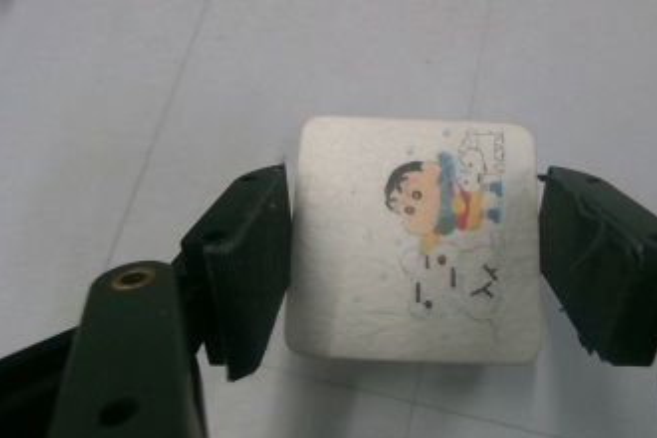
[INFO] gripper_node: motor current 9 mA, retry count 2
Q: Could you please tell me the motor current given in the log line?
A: 9 mA
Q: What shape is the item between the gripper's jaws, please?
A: Roughly square with rounded corners
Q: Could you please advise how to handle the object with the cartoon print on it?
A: Grip it gently by opposite sides
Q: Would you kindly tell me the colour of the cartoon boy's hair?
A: Black
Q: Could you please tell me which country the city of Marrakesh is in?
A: Marrakesh is in Morocco.
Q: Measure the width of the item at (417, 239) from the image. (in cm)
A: 5.5 cm
